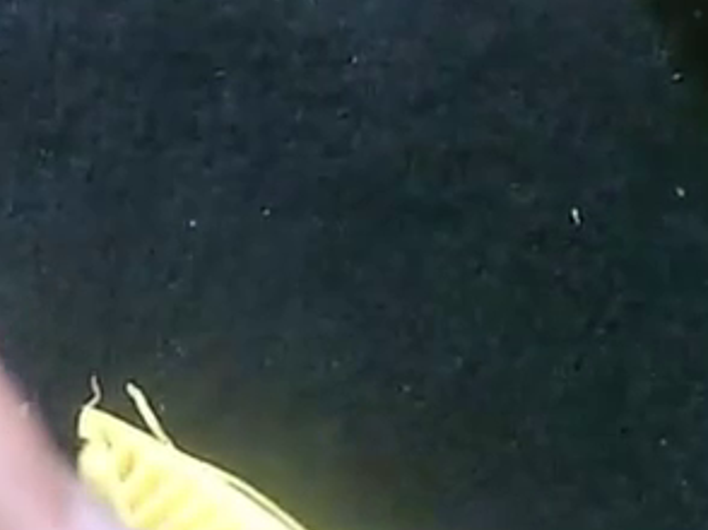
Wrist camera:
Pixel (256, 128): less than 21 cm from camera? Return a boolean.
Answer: True
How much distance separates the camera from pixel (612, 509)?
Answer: 14.8 cm
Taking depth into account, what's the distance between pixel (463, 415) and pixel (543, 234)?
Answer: 2.6 cm
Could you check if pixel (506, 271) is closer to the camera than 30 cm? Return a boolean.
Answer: True
